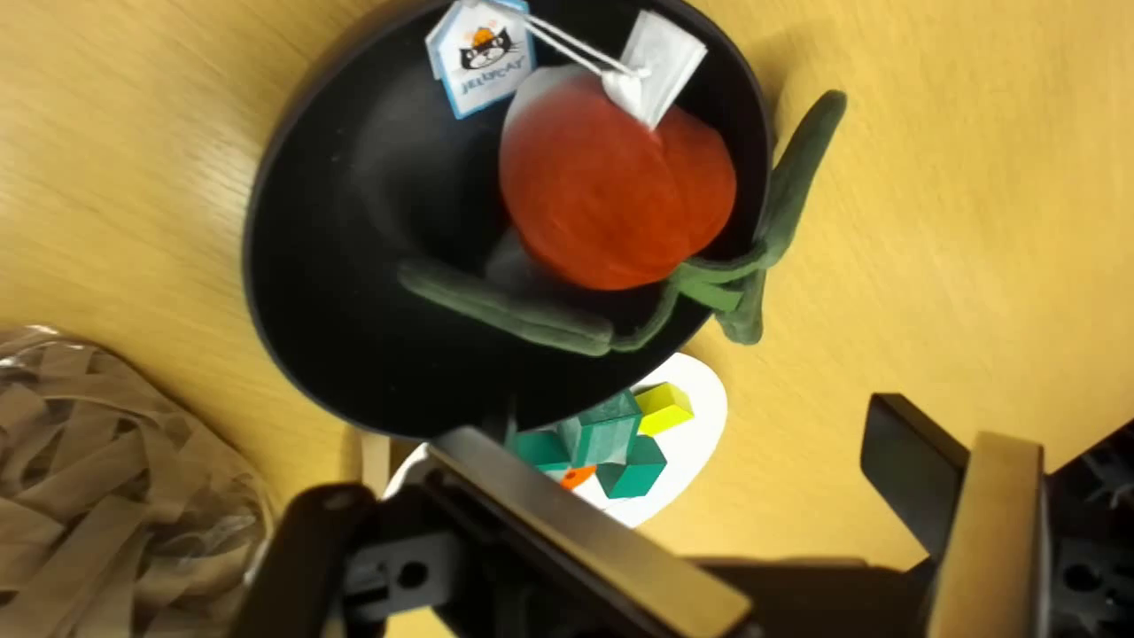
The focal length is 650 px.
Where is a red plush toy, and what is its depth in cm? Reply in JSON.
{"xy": [620, 189], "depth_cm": 20.0}
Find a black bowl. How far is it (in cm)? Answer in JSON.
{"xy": [376, 193], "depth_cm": 23.7}
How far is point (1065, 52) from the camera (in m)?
0.329
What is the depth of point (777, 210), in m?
0.245
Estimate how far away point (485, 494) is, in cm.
10.6
